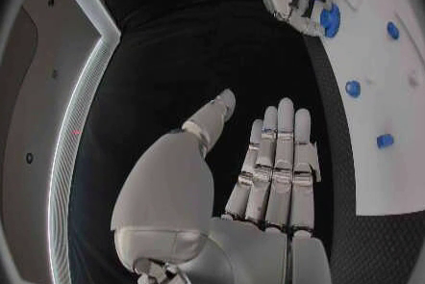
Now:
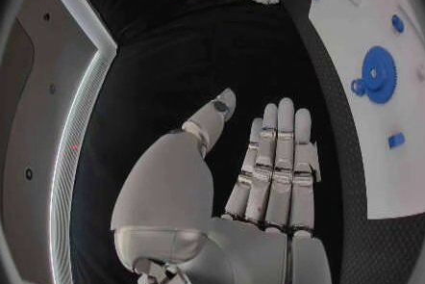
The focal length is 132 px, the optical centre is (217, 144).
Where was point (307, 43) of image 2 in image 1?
[308, 44]
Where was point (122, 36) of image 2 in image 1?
[126, 23]
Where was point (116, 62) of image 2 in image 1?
[120, 49]
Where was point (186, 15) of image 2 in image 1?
[191, 7]
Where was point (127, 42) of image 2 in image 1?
[131, 30]
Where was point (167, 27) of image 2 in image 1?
[172, 17]
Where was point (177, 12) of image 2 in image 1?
[182, 3]
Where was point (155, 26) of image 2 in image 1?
[159, 16]
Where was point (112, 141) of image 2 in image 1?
[113, 127]
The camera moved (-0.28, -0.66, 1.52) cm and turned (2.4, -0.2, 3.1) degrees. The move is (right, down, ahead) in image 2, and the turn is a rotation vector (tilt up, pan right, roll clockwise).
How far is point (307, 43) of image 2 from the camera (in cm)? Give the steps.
Match in image 1: (308, 44)
Lens distortion: too large to triangulate
Estimated depth ≈ 28.5 cm
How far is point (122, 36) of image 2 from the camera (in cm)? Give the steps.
Match in image 1: (126, 23)
Lens distortion: too large to triangulate
Estimated depth ≈ 111.8 cm
